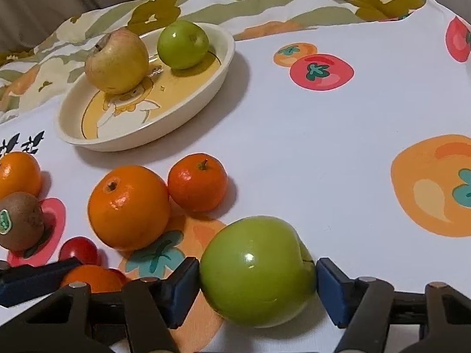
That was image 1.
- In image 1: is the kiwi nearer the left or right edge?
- Left
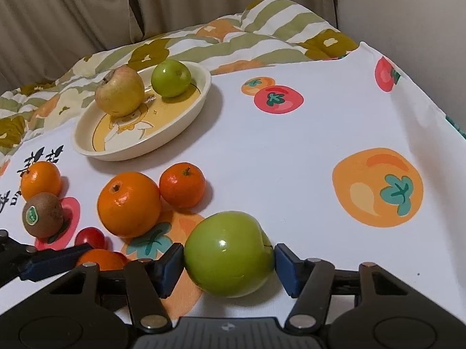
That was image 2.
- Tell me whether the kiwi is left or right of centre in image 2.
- Left
